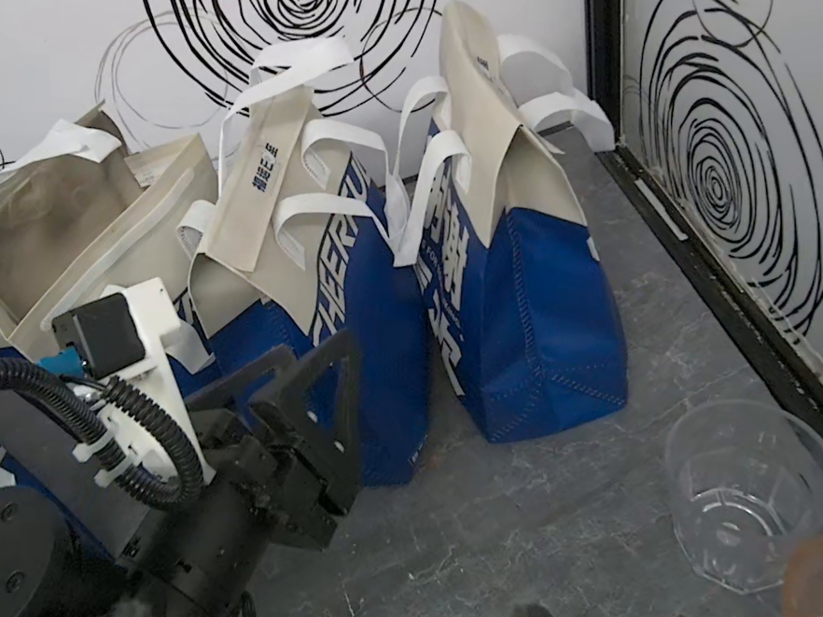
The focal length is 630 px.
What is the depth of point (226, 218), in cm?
38.0
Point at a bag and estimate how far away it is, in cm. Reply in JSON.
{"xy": [500, 245], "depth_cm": 39.5}
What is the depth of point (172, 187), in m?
0.463
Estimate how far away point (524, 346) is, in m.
0.447
